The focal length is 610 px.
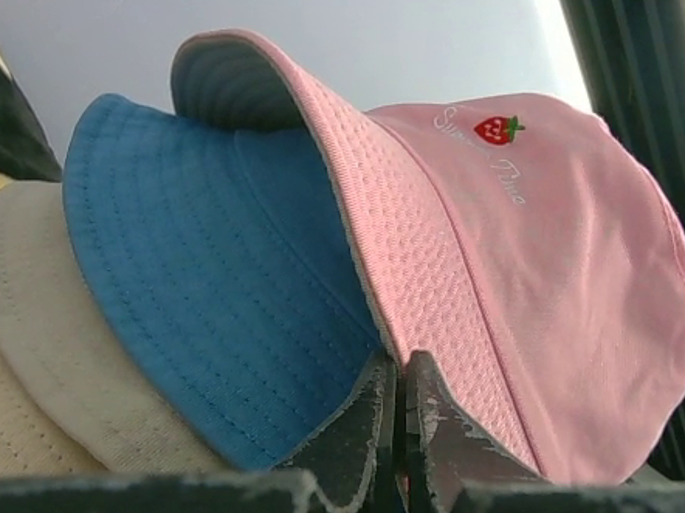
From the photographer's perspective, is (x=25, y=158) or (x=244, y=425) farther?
(x=25, y=158)

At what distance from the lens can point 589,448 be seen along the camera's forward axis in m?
0.180

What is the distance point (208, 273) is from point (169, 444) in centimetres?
5.0

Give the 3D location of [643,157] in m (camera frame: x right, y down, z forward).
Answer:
(1.356, -0.450, 2.600)

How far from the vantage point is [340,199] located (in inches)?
5.85

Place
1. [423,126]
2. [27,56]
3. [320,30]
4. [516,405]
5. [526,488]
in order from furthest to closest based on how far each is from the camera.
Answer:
1. [320,30]
2. [27,56]
3. [423,126]
4. [516,405]
5. [526,488]

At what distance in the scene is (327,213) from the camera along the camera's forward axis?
0.619 feet

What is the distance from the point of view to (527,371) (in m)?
0.174

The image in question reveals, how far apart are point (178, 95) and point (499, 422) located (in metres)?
0.164

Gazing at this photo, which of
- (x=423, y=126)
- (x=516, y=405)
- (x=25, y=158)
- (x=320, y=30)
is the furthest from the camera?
(x=320, y=30)

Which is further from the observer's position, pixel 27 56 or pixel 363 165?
pixel 27 56

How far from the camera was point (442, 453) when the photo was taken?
0.082m

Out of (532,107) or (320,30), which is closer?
(532,107)

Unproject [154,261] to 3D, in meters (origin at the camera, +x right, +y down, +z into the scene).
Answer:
(-0.053, 0.001, 0.180)

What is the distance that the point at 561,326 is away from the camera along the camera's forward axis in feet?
0.607

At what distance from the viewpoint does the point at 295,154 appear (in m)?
0.208

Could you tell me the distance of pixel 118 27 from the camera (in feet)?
2.130

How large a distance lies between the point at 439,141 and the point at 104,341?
0.129 meters

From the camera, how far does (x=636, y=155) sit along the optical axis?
264.2 centimetres

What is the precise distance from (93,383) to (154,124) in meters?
0.110

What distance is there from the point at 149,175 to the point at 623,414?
176 mm

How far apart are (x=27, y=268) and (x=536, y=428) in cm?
15.6

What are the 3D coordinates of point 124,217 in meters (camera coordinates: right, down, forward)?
(-0.065, -0.012, 0.191)
